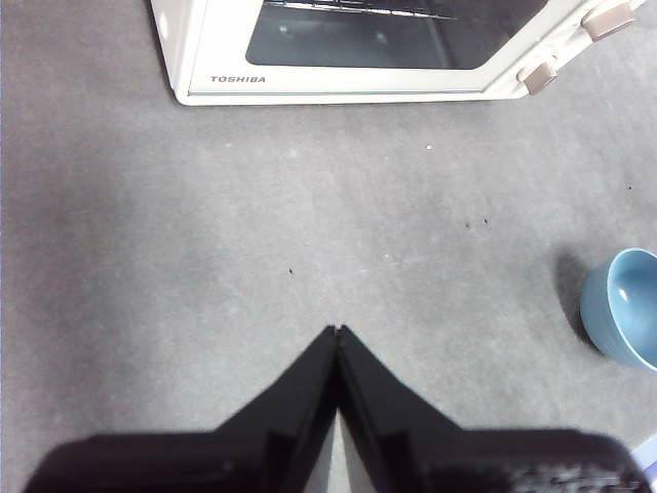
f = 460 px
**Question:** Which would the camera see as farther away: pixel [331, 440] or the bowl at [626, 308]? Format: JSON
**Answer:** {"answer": "bowl at [626, 308]"}

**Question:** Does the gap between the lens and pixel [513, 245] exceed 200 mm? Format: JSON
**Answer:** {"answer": true}

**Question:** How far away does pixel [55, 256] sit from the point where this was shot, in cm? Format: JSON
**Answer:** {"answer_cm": 30.8}

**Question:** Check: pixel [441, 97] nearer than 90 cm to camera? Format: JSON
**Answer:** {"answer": true}

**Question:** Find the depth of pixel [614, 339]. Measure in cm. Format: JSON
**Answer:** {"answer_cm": 42.4}

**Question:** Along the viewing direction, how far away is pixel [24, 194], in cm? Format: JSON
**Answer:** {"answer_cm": 31.1}

